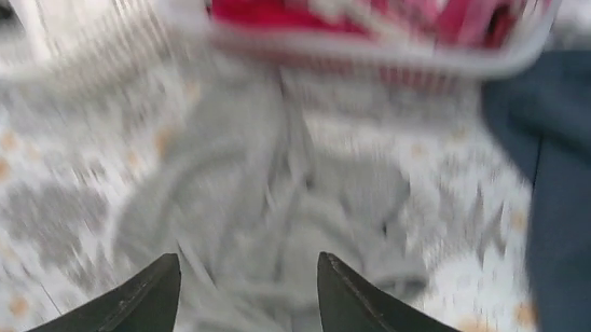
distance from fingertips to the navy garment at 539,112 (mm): 357
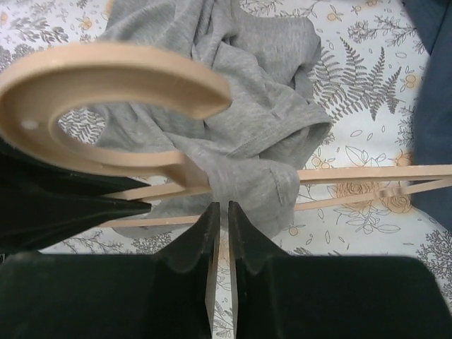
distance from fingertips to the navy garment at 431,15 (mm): 298
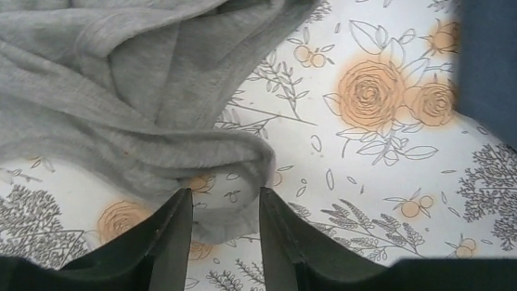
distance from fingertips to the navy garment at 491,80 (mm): 174
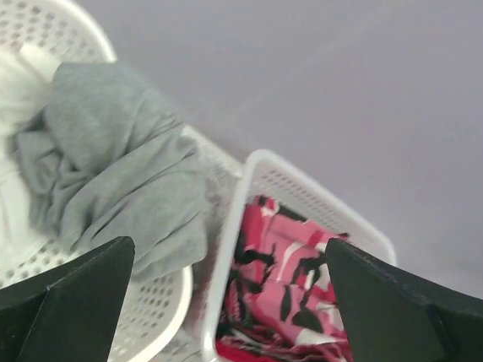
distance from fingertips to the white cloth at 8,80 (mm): 317
